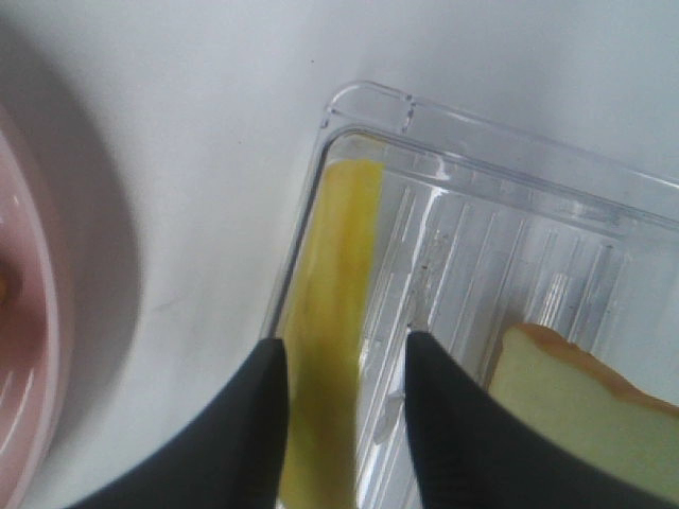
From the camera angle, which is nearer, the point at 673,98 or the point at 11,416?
the point at 11,416

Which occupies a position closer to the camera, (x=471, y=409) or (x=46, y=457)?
(x=471, y=409)

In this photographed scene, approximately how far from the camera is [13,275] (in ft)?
0.520

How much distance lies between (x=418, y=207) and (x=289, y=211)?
0.045 m

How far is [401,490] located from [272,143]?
135 millimetres

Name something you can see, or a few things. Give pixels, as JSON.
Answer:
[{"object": "cheese", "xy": [342, 233]}]

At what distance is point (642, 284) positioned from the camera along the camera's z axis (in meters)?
0.202

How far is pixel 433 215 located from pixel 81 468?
147 mm

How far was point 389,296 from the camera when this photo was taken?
18.7 centimetres

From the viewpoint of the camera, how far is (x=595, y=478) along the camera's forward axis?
6.6 centimetres

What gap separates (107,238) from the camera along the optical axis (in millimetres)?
171

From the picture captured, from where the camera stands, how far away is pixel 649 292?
0.665ft

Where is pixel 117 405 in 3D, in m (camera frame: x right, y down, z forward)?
(-0.074, 0.057, 0.179)

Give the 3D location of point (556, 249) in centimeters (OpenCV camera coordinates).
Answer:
(7.9, 0.5, 19.4)

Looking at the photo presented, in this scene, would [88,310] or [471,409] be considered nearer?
[471,409]

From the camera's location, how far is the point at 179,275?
0.176 metres

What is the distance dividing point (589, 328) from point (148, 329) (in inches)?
6.26

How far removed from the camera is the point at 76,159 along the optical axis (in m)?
0.166
